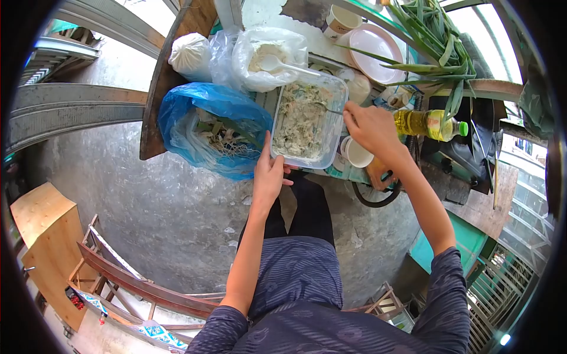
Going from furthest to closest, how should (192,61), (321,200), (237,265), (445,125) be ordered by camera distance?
(321,200) → (445,125) → (237,265) → (192,61)

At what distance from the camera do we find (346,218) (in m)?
1.530

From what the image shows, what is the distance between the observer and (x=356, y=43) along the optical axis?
1.450ft

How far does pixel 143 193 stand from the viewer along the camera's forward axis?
3.923ft

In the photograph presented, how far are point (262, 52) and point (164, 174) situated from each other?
126.4 centimetres

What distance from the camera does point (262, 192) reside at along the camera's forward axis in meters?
0.307

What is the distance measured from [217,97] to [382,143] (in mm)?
260

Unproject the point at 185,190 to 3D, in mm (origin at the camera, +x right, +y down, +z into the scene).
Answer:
(-750, 123, 1236)

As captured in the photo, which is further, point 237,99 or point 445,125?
point 445,125

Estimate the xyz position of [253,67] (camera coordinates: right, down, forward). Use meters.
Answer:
(-0.060, -0.211, 0.309)

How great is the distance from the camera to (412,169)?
9.61 inches

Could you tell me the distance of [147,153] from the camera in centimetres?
23.9

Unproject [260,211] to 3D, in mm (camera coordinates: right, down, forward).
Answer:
(-39, 63, 304)

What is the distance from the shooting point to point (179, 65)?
0.687 ft

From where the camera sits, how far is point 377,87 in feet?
1.339

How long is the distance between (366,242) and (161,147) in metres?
2.028

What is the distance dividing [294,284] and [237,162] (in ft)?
1.017

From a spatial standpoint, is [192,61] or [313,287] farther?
[313,287]

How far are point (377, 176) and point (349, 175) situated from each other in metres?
0.095

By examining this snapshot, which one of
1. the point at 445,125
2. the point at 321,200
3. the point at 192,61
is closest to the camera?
the point at 192,61

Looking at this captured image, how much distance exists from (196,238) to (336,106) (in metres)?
1.526

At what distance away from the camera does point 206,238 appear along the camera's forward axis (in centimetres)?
139.4

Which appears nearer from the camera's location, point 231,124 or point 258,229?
point 258,229
